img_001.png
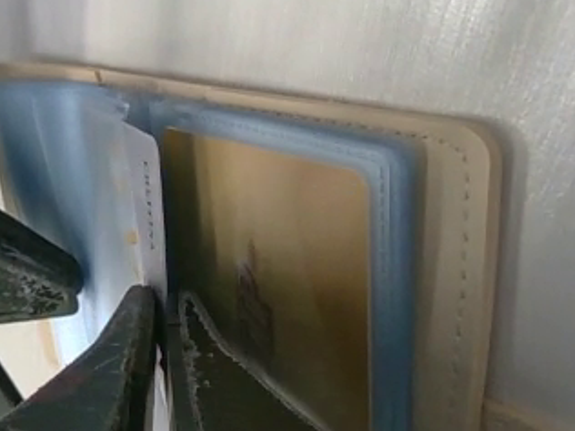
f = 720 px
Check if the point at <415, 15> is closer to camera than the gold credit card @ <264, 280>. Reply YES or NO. YES
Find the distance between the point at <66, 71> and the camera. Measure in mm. 172 mm
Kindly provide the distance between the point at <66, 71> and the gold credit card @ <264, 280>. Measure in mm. 80 mm
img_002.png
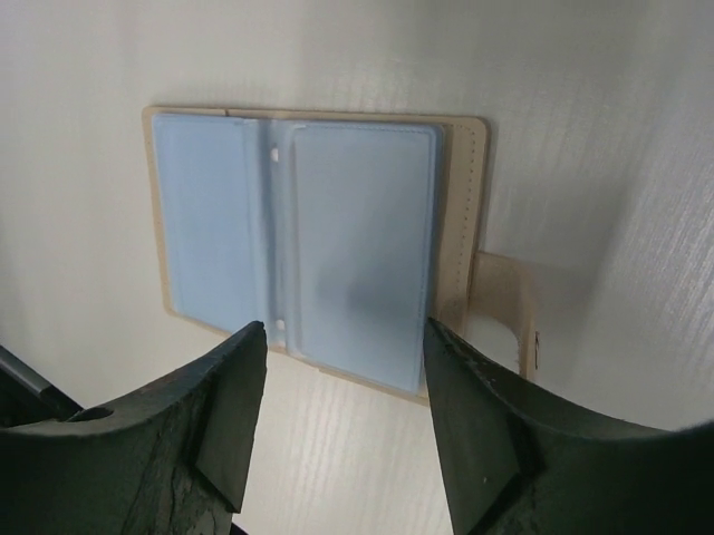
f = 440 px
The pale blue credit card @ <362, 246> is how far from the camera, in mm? 163 mm
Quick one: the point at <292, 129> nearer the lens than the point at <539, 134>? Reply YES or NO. NO
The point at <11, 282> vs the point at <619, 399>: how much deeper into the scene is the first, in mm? 202 mm
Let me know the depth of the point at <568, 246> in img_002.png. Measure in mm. 127 mm
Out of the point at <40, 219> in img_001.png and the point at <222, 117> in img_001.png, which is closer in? the point at <222, 117> in img_001.png
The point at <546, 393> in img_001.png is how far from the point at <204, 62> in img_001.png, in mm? 81 mm
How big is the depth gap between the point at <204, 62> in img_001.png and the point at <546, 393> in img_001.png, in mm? 35 mm
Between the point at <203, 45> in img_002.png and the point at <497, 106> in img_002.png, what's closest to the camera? the point at <497, 106> in img_002.png
